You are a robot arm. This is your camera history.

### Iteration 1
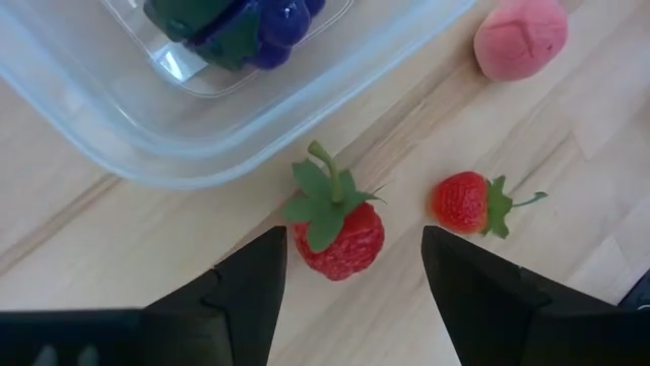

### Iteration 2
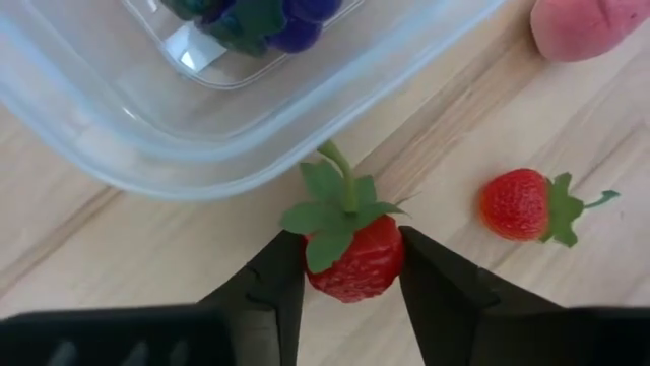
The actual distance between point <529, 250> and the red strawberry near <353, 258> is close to 91 mm.
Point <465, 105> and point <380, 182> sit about 43 mm from each other.
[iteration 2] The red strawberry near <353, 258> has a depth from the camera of 89 mm.
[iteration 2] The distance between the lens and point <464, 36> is 116 mm.
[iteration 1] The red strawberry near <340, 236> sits 111 mm from the camera.
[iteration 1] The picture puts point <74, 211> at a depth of 105 mm.
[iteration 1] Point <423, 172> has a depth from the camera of 143 mm.
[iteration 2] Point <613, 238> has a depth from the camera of 148 mm.
